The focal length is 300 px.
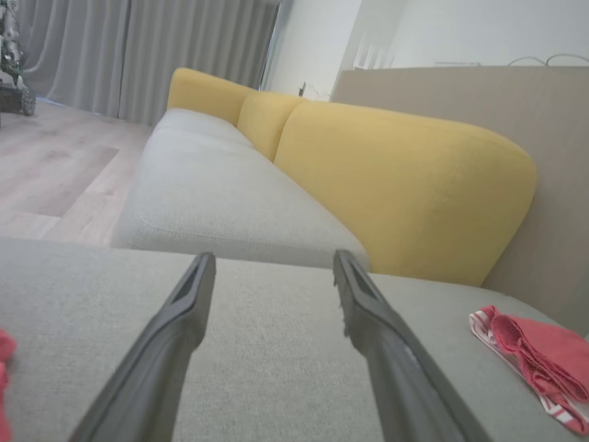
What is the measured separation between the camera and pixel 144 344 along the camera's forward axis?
0.064m

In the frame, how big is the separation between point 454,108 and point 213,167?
828 millimetres

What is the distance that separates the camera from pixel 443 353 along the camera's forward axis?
1.128ft

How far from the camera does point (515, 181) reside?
699 millimetres

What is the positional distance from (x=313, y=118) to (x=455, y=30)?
817 mm

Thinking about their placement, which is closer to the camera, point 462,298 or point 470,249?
point 462,298

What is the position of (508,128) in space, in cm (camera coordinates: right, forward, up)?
(59.7, 87.4, 25.8)

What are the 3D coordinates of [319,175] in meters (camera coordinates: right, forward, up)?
(0.091, 1.140, 0.170)

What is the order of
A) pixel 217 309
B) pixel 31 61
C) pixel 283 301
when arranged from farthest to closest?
pixel 31 61
pixel 283 301
pixel 217 309

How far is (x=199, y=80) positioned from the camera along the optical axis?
8.448ft

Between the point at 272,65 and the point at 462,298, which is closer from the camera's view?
the point at 462,298

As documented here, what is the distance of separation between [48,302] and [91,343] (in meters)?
0.067

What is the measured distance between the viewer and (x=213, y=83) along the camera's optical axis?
2.620 meters

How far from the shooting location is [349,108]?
45.72 inches

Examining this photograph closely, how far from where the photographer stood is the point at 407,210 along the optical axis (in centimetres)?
72.4

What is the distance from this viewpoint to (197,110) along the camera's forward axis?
264.0cm

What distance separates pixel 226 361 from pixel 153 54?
12.229 ft

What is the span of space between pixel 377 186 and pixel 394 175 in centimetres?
5.8

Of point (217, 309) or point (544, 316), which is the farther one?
point (544, 316)

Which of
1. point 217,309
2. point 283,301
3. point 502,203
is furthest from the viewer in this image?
point 502,203

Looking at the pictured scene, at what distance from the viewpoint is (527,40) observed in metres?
1.142

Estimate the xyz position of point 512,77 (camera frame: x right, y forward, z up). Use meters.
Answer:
(0.618, 0.888, 0.408)

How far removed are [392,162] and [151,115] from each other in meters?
3.317
